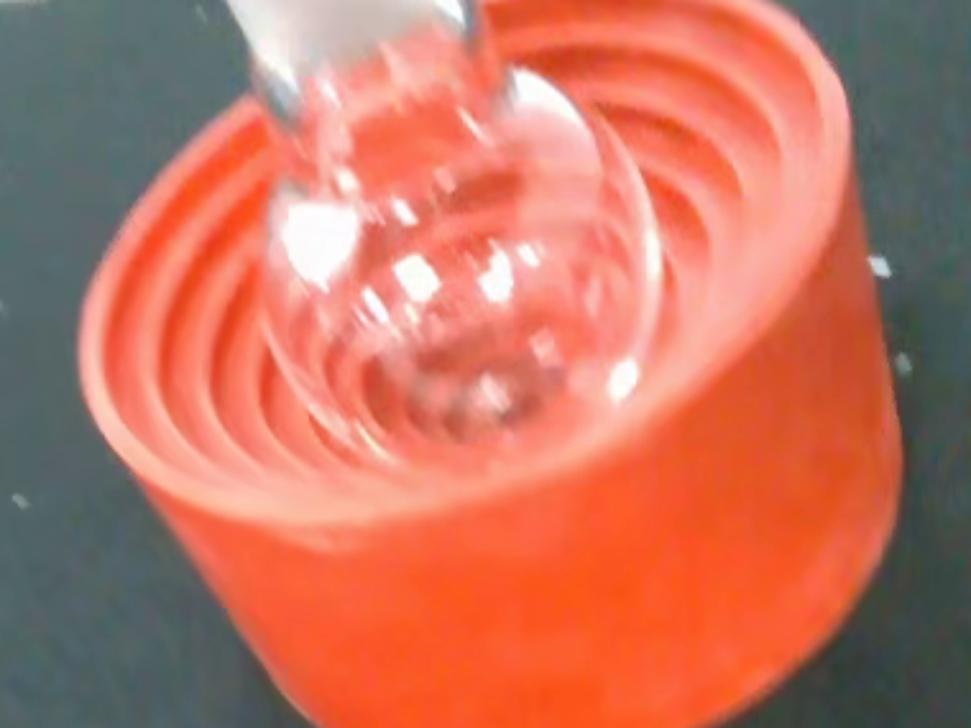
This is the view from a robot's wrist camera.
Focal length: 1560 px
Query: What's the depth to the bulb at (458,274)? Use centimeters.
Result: About 17.6 centimeters.
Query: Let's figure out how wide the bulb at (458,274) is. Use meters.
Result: About 0.046 meters.
